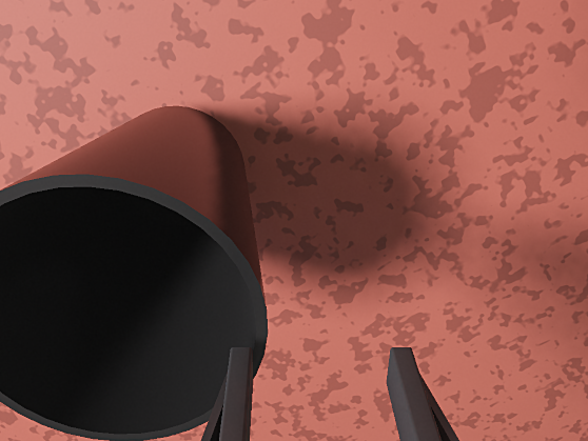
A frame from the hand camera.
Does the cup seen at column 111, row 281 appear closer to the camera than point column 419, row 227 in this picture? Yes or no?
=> yes
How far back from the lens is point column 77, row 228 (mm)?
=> Close to 187 millimeters.
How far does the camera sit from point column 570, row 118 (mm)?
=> Roughly 220 millimeters.
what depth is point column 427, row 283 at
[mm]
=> Maybe 257 millimeters.
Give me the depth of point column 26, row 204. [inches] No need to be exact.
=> Estimated at 6 inches.
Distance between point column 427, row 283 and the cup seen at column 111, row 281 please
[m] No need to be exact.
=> They're about 0.15 meters apart.
